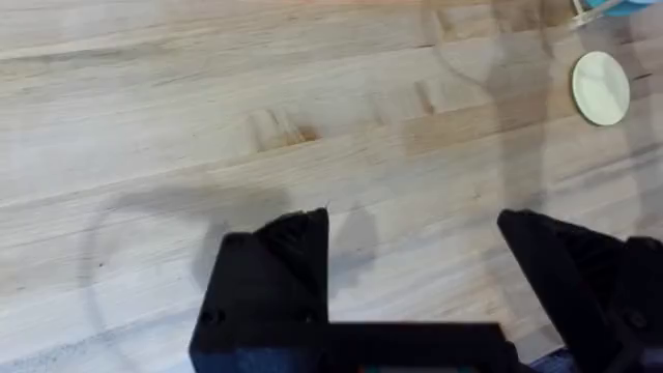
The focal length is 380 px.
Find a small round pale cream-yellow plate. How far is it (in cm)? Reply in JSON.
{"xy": [599, 82], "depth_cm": 57.8}
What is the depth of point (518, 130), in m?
0.534
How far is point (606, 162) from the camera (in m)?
0.580
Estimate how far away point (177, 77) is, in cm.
40.4
